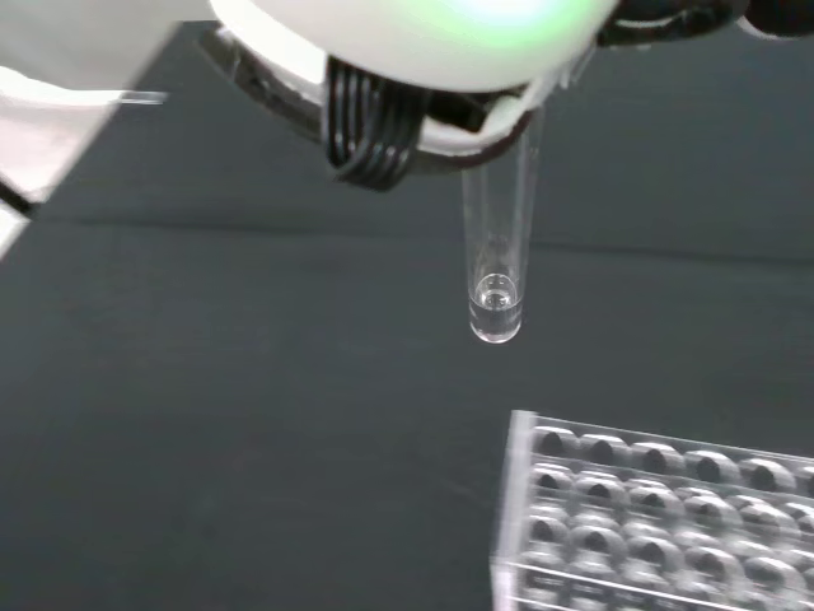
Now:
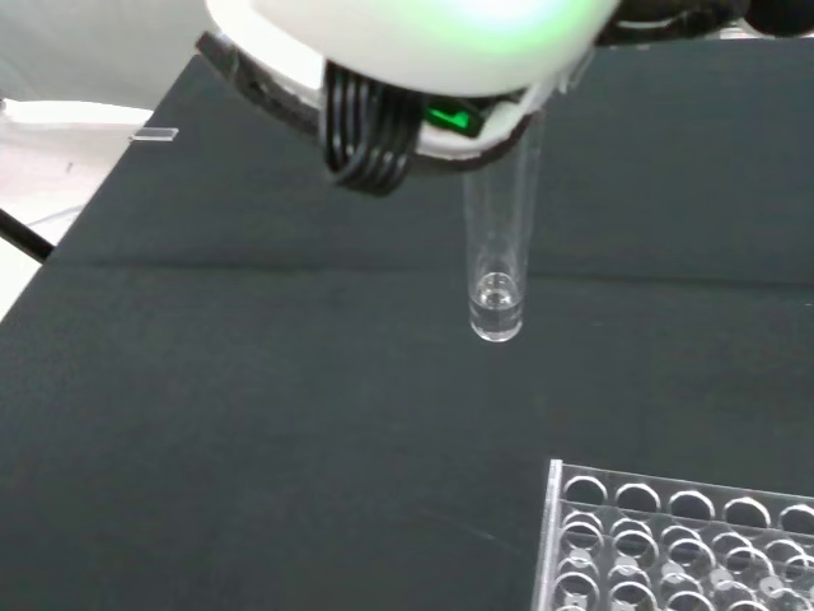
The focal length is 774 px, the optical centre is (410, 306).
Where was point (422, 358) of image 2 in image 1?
[404, 318]
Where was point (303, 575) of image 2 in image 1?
[281, 521]
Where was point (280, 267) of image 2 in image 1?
[267, 229]
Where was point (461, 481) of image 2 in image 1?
[437, 435]
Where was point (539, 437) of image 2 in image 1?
[515, 395]
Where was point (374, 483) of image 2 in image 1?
[353, 435]
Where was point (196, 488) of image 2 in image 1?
[179, 437]
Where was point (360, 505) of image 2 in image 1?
[339, 457]
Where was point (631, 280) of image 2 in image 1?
[611, 247]
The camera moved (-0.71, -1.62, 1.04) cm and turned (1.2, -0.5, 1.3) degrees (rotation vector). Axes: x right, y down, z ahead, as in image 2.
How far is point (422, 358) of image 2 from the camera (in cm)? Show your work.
Match in image 1: (404, 318)
Lens distortion: small
Corrected for the turn = (404, 318) rotated by (-1.2, 0.5, -1.3) degrees = (411, 334)
Parallax in y = 334 − 358 = -24 px
Pixels from centre = 334 − 306 = 28 px
Depth = (focal length × move down − pixels from centre × move ahead) / parallax = (774 × (-1.62) − 28 × 1.04) / (-24) = (-1253.88 − 29.12) / (-24) = -1283 / (-24) = 53.5 cm
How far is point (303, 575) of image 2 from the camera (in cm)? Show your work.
Match in image 1: (281, 521)
Lens distortion: small
Corrected for the turn = (281, 521) rotated by (-1.2, 0.5, -1.3) degrees = (292, 541)
Parallax in y = 541 − 575 = -34 px
Pixels from centre = 541 − 306 = 235 px
Depth = (focal length × move down − pixels from centre × move ahead) / parallax = (774 × (-1.62) − 235 × 1.04) / (-34) = (-1253.88 − 244.4) / (-34) = -1498.28 / (-34) = 44.1 cm
